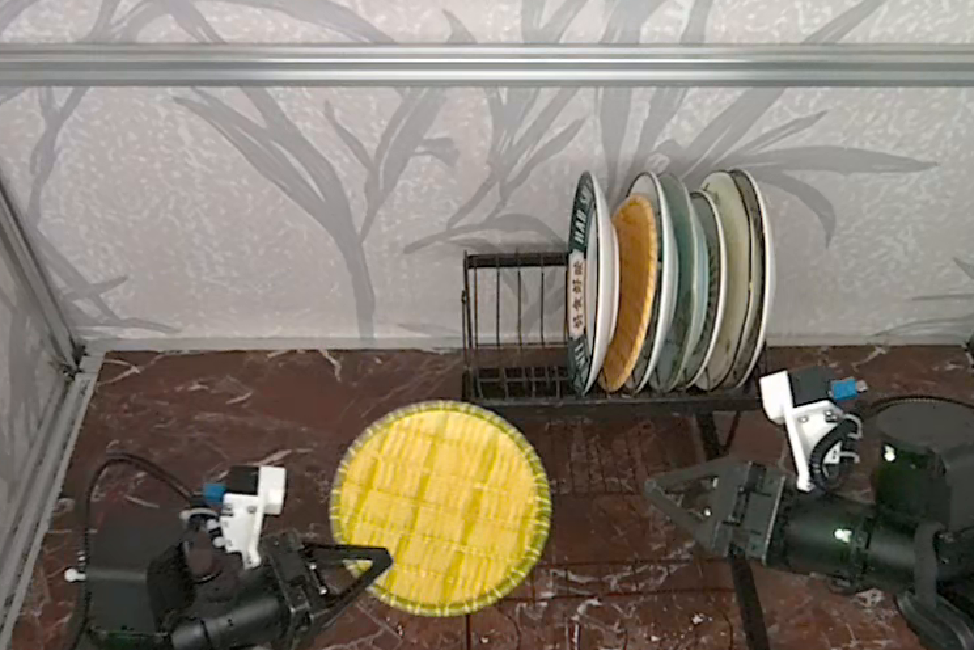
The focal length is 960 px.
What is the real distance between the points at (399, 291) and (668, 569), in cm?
49.1
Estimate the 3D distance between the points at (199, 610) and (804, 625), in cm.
62.2
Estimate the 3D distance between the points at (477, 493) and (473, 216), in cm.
46.0
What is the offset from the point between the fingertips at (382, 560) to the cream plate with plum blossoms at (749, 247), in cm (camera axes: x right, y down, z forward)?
30.0, -25.6, 1.4
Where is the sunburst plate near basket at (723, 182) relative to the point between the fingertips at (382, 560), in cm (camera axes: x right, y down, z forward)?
29.2, -32.2, 6.9
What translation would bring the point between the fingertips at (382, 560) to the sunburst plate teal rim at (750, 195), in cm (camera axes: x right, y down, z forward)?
30.6, -30.2, 3.2
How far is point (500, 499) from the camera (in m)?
0.80
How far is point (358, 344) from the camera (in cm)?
128.7
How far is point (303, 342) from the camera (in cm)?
127.6
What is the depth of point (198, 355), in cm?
125.9
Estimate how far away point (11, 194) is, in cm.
109.1
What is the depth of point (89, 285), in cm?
121.3
